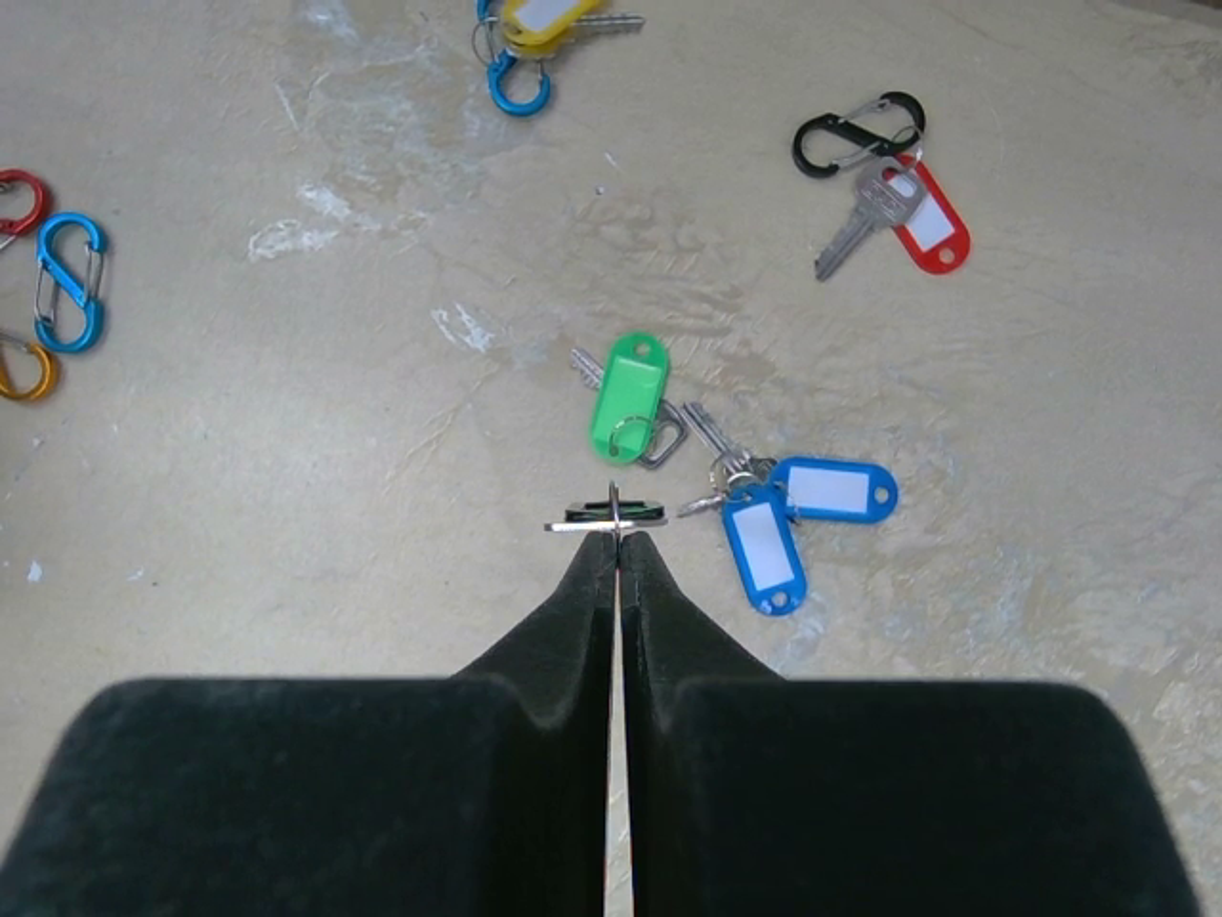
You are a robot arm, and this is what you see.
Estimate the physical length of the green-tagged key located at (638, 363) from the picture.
Roughly 4.9 cm.

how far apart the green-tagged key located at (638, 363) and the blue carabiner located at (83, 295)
About 20.5 cm apart.

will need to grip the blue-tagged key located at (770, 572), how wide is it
Around 2.1 cm, I'd say.

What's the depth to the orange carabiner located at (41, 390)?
27.2 cm.

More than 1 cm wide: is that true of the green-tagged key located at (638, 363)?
Yes

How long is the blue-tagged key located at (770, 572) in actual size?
Best guess, 4.8 cm.

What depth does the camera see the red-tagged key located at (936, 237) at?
27.9 cm, roughly.

